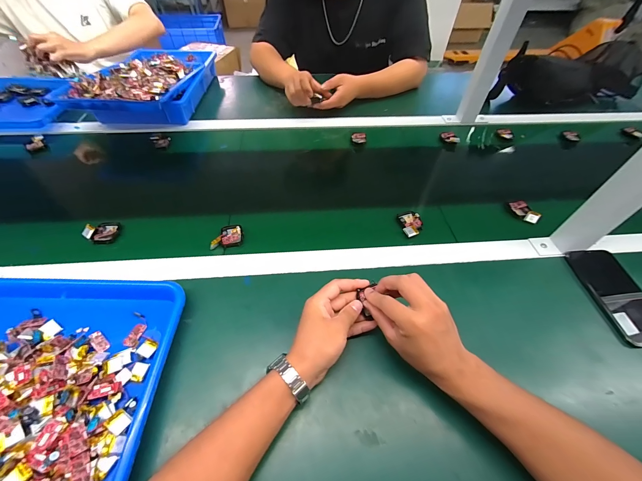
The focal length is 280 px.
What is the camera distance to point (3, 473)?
27.0 centimetres

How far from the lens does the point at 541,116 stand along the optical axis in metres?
0.808

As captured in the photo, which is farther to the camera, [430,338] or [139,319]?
[139,319]

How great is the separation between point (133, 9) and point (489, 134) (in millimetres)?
1138

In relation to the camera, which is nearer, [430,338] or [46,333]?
[430,338]

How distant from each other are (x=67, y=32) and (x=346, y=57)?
0.882 metres

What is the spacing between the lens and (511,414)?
0.930ft

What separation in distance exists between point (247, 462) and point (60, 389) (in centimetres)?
23.3

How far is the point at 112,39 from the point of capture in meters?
0.790

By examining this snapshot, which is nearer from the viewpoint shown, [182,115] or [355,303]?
[355,303]

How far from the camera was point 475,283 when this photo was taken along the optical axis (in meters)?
0.442

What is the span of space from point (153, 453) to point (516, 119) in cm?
108.3

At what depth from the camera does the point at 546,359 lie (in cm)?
38.7

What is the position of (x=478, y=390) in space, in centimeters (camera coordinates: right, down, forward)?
(16.7, 15.9, 30.1)

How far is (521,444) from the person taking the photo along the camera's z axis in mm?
278

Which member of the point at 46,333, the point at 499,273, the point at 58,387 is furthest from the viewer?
the point at 499,273

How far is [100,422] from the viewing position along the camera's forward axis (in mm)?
302

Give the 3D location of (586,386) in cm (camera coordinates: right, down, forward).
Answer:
(34.1, 18.7, 36.3)

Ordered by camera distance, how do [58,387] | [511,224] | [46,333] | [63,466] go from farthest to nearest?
[511,224] > [46,333] > [58,387] > [63,466]

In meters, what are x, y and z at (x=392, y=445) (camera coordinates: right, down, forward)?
(0.081, 0.231, 0.320)

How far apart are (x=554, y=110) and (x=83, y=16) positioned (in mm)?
1428

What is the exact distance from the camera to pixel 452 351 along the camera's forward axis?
0.314 metres

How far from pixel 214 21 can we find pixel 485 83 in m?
2.425
